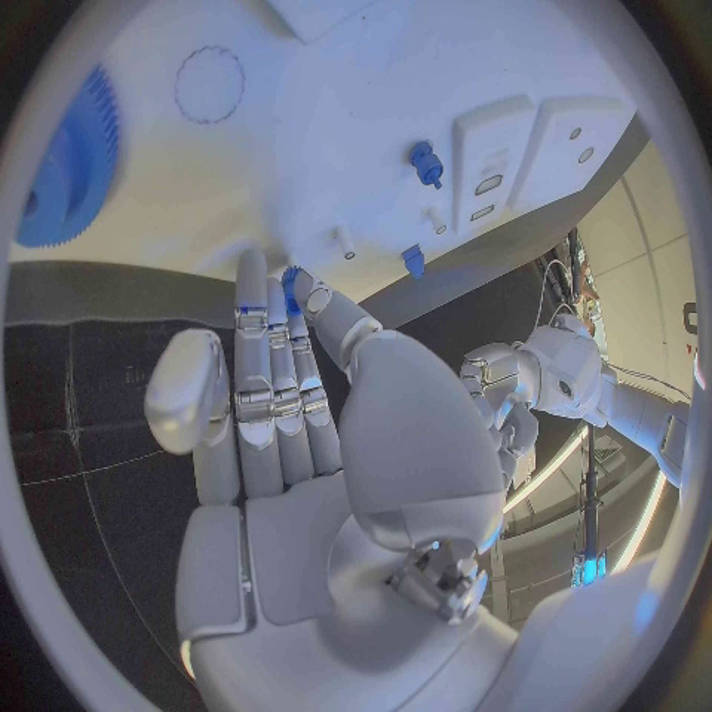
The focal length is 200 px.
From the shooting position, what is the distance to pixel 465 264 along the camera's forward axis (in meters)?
0.30

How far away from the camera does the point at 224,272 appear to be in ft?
0.39

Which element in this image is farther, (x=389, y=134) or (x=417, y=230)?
(x=417, y=230)

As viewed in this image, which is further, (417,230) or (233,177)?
(417,230)

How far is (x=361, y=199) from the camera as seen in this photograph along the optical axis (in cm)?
11.2

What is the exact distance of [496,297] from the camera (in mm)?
544

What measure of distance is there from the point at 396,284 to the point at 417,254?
0.313ft

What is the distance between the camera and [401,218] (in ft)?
0.47

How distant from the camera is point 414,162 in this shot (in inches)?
3.46

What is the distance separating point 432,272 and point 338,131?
26.0 cm

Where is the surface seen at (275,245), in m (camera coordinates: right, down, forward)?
(-0.049, -0.059, 0.121)

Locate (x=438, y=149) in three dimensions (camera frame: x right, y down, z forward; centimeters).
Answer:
(5.2, -9.6, 8.6)

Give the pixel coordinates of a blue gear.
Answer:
(67, 162)

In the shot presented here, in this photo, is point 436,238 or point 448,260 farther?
point 448,260

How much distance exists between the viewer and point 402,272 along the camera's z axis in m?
0.25

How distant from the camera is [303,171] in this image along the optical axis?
0.08m
